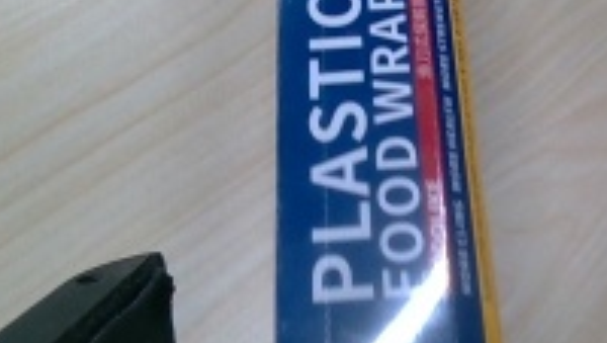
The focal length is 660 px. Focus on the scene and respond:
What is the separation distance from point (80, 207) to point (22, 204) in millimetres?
17

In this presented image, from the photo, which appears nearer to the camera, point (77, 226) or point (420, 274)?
point (420, 274)

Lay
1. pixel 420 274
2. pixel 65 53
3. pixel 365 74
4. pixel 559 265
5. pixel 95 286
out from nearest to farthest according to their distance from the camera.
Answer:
1. pixel 95 286
2. pixel 420 274
3. pixel 365 74
4. pixel 559 265
5. pixel 65 53

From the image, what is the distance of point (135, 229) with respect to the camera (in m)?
0.209

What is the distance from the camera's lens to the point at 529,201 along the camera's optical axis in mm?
210

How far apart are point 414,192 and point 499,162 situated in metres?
0.077

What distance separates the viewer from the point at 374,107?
0.532 ft

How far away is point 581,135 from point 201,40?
135 mm

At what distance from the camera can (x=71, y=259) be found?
8.10 inches

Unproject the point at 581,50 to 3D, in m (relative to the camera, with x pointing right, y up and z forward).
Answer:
(0.102, 0.045, 0.235)

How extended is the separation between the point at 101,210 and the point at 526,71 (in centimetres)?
15.0

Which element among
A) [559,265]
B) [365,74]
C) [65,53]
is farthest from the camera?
[65,53]

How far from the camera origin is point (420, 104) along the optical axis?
0.161m

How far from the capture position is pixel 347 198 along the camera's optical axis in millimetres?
153

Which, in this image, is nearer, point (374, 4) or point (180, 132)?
point (374, 4)

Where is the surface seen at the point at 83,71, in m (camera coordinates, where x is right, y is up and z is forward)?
(-0.071, 0.032, 0.234)

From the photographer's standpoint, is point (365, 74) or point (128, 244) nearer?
point (365, 74)

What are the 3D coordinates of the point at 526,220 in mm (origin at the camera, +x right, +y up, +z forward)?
(73, -16, 207)

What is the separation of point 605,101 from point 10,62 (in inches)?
7.95

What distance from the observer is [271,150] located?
22.0 cm

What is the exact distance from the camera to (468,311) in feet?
0.454

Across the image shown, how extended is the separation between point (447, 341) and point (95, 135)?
0.138 metres

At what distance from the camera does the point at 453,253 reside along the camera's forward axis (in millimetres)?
144
